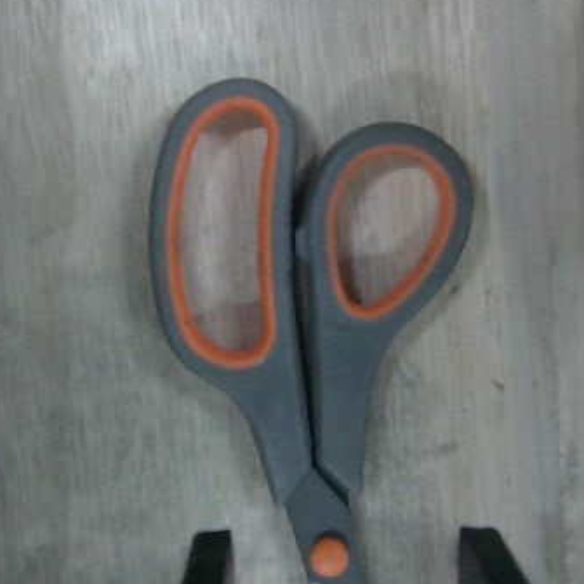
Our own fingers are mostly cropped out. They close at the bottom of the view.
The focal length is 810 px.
Up or down in image to aim the gripper at the scissors located at (310, 315)	Up.
forward distance from the gripper tips along the gripper's axis to the scissors located at (310, 315)	4.1 cm.
the scissors located at (310, 315) lateral displacement relative to the gripper	Left 0.6 cm.
